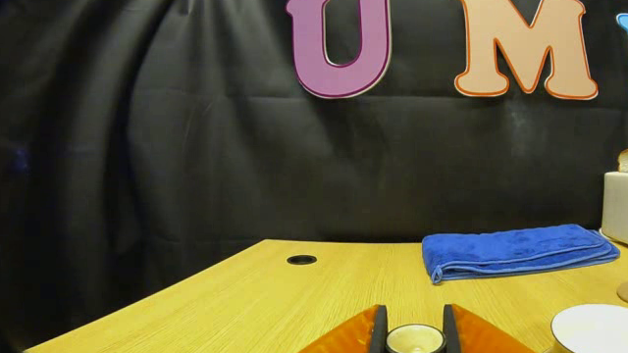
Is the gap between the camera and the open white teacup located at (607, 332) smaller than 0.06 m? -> No
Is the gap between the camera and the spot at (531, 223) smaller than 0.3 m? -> No
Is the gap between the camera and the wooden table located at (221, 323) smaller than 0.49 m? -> Yes
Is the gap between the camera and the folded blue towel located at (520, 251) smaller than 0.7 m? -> Yes
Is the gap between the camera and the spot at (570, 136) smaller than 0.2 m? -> No
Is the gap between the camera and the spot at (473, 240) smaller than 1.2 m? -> Yes
